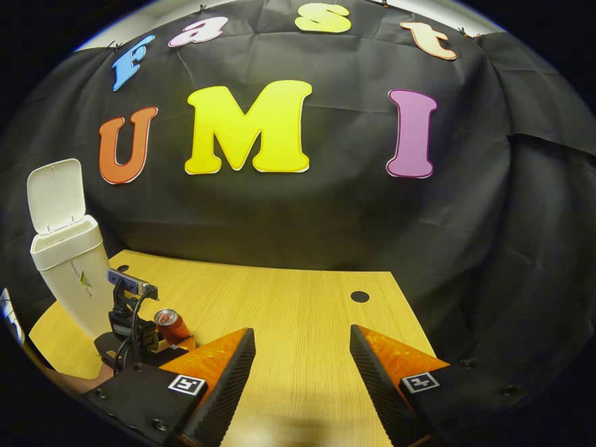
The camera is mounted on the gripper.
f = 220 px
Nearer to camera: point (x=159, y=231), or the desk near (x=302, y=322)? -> the desk near (x=302, y=322)
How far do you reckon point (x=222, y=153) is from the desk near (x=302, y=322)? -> 21.6 in
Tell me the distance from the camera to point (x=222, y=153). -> 21.3 in
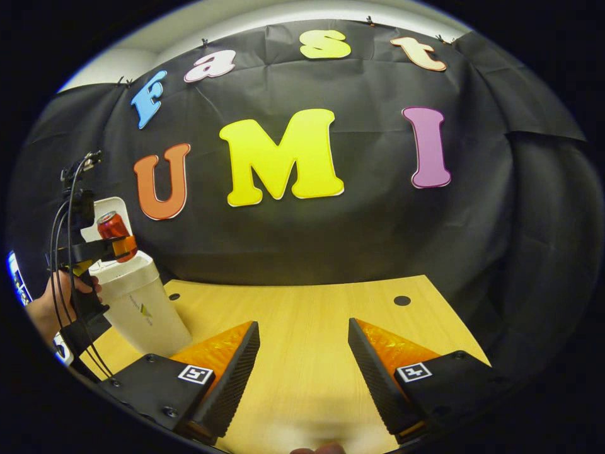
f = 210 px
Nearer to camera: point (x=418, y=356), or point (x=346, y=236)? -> point (x=418, y=356)
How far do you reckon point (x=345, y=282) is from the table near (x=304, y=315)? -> 8.9 in
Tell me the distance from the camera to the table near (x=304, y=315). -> 21.7 in
